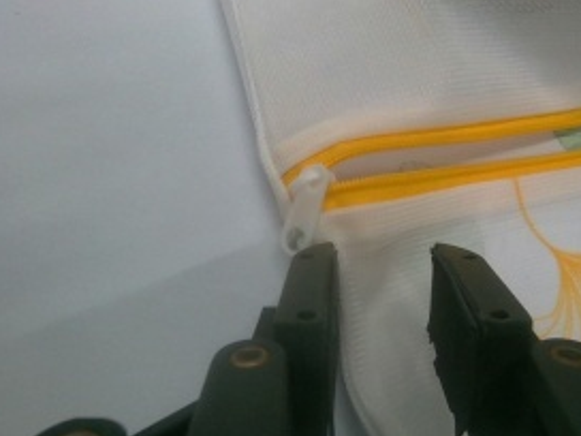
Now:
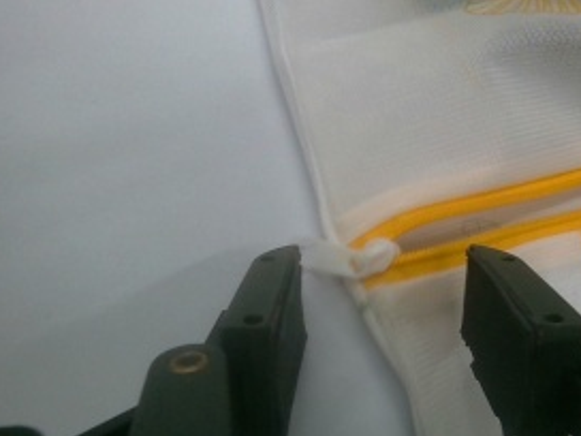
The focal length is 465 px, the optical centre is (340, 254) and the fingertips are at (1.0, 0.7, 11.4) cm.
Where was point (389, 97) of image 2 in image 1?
[334, 33]
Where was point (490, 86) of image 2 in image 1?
[434, 23]
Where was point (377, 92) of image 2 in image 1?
[322, 28]
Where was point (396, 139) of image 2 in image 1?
[338, 76]
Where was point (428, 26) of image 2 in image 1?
out of view
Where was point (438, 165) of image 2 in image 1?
[379, 104]
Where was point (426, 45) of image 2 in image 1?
out of view
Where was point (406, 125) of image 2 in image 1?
[350, 62]
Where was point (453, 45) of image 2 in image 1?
out of view
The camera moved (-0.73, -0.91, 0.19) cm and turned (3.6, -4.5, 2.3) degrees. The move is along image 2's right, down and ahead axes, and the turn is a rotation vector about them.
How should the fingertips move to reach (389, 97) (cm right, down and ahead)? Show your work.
Same point in image 1: (334, 33)
Lens distortion: small
With the camera's turn undone = (334, 33) rotated by (-3.6, 4.5, -2.3) degrees = (362, 67)
Disparity in y = 67 − 97 = -30 px
Pixels from centre = 67 − 254 = -187 px
Depth = (focal length × move down − pixels from centre × move ahead) ÷ disparity = (465 × (-0.91) − (-187) × 0.19) ÷ (-30) = (-423.15 − (-35.53)) ÷ (-30) = -387.62 ÷ (-30) = 12.9 cm
Right of the camera = (x − centre x) × depth ÷ focal length = (389 − 340) × 12.9 ÷ 465 = 1.4 cm
Down from the camera = (y − centre y) × depth ÷ focal length = (97 − 254) × 12.9 ÷ 465 = -4.4 cm
Offset = (right, down, depth) − fingertips = (1.4, -4.4, 12.9) − (1.0, 0.7, 11.4) = (0.4, -5.1, 1.5) cm
Between the fingers? no
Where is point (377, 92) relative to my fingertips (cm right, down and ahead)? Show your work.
Same point in image 1: (322, 28)
Lens distortion: small
With the camera's turn undone = (322, 28) rotated by (-3.6, 4.5, -2.3) degrees = (350, 63)
Disparity in y = 63 − 92 = -29 px
Pixels from centre = 63 − 254 = -191 px
Depth = (focal length × move down − pixels from centre × move ahead) ÷ disparity = (465 × (-0.91) − (-191) × 0.19) ÷ (-29) = (-423.15 − (-36.29)) ÷ (-29) = -386.86 ÷ (-29) = 13.3 cm
Right of the camera = (x − centre x) × depth ÷ focal length = (377 − 340) × 13.3 ÷ 465 = 1.1 cm
Down from the camera = (y − centre y) × depth ÷ focal length = (92 − 254) × 13.3 ÷ 465 = -4.6 cm
Offset = (right, down, depth) − fingertips = (1.1, -4.6, 13.3) − (1.0, 0.7, 11.4) = (0.1, -5.3, 1.9) cm
Between the fingers? no
